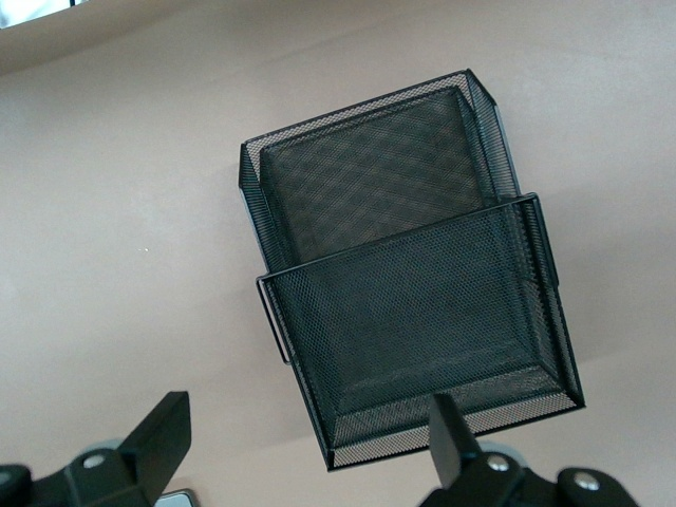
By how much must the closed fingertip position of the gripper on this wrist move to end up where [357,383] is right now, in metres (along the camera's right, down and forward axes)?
(0.033, 0.108, 0.367)

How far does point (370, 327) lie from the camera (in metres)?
0.522

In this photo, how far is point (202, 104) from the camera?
1.628 ft

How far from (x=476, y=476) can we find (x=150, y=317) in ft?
1.720

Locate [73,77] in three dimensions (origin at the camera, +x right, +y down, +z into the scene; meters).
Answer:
(-0.331, -0.220, 0.502)

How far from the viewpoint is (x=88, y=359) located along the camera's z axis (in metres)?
0.553

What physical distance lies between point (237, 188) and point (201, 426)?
0.327 metres

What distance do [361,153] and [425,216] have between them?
10.8 cm

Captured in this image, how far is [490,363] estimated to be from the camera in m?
0.503

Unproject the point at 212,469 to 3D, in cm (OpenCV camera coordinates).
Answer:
(-17.8, 29.8, 56.5)

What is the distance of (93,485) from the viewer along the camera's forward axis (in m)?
0.097

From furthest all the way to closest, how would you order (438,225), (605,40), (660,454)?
(660,454)
(605,40)
(438,225)

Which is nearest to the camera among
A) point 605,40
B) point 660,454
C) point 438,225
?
point 438,225

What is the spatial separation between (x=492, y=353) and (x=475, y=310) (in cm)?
5.9

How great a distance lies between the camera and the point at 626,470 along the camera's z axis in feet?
1.730

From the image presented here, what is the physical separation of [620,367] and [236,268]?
501 millimetres

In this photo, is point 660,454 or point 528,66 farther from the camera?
point 660,454

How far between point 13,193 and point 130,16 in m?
0.274

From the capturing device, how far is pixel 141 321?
541mm

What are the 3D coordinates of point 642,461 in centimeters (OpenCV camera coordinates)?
(39.1, 26.6, 52.4)

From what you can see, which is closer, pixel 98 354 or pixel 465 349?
pixel 465 349

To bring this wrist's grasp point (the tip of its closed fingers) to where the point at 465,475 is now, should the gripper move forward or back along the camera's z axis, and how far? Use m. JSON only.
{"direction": "back", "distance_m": 0.063}

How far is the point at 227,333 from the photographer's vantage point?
53.5 centimetres

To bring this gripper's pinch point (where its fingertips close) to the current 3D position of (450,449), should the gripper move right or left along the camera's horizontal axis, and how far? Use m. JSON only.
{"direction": "right", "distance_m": 0.043}

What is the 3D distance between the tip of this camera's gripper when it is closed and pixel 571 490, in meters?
0.095

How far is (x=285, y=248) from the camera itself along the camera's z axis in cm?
48.9

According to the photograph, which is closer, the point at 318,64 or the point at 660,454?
the point at 318,64
